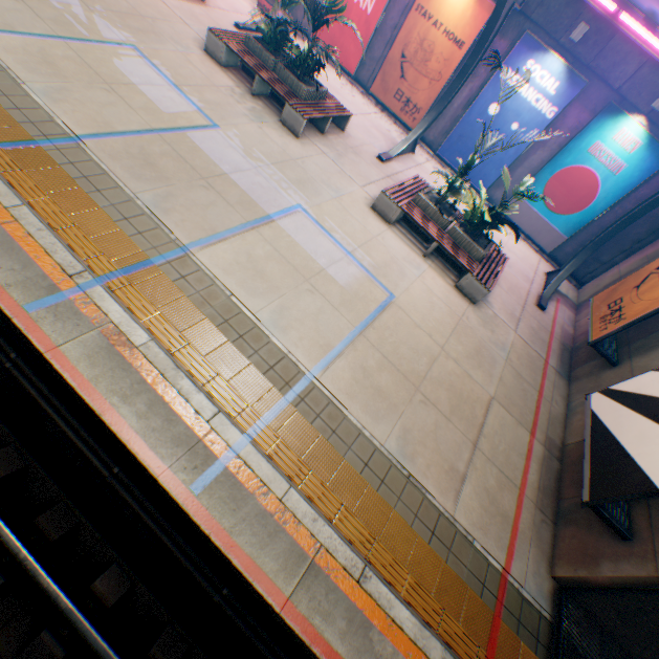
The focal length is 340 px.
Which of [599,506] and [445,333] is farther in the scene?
[445,333]

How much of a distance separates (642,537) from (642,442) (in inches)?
53.3

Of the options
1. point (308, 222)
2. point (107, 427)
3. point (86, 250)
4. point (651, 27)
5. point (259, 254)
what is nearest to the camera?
point (107, 427)

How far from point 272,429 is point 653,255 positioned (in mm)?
13639

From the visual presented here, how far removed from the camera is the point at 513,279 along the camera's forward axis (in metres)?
11.4

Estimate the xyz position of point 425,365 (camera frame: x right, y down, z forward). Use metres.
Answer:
(1.98, 0.73, 6.92)

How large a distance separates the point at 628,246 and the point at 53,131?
16.9 metres

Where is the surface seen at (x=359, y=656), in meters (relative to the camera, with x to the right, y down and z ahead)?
(0.34, 3.69, 3.77)

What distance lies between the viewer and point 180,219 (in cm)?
600

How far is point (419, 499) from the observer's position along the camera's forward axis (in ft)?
17.0

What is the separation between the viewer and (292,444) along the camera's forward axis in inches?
186

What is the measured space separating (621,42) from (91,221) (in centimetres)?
1501

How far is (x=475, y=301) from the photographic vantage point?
907 centimetres

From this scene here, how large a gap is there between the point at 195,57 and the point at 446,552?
13167 mm

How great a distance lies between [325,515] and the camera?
441 cm

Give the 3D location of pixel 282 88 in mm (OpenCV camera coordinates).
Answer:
(-1348, -6864, 9571)

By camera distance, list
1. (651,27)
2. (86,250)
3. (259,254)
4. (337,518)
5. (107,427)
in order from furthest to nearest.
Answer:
(651,27), (259,254), (86,250), (337,518), (107,427)

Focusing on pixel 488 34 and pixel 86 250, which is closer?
pixel 86 250

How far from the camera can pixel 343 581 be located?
4097mm

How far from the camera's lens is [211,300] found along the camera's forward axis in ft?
17.7

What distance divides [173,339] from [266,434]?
6.16 feet

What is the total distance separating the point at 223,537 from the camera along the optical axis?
12.4 ft

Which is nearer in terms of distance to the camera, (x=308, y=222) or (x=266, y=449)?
(x=266, y=449)
